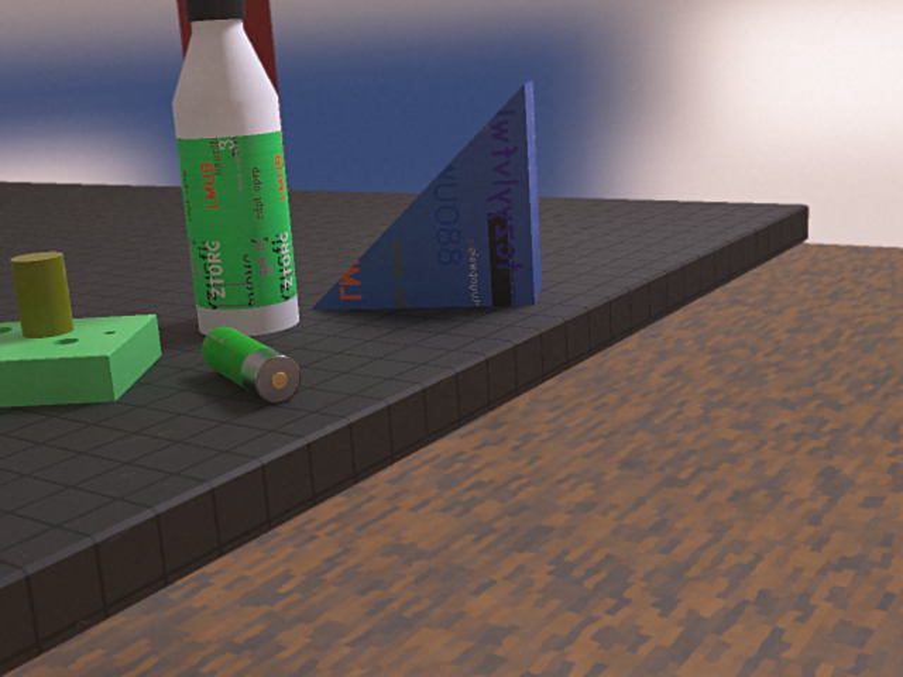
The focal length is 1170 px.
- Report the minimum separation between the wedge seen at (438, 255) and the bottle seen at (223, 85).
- 1.3 cm.
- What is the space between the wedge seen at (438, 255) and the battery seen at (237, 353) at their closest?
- 11.4 cm.
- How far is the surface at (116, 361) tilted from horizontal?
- 90°.
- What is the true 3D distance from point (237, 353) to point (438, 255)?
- 17.0 cm.
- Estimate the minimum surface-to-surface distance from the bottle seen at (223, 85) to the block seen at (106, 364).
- 3.9 cm.
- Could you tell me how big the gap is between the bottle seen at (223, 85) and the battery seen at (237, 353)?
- 5.9 cm.
